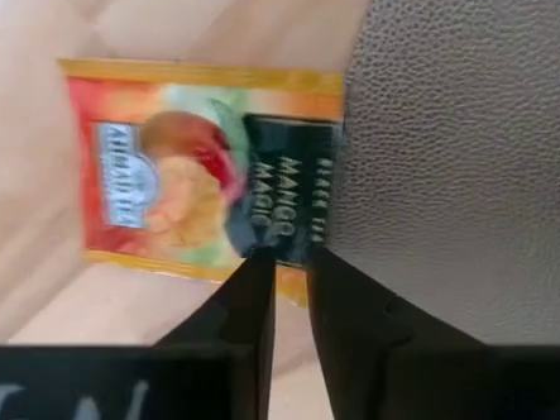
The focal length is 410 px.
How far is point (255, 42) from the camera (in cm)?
9.7
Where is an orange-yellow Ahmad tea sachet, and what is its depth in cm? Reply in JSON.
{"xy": [207, 137], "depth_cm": 10.6}
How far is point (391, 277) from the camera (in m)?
0.11
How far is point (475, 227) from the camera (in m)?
0.10
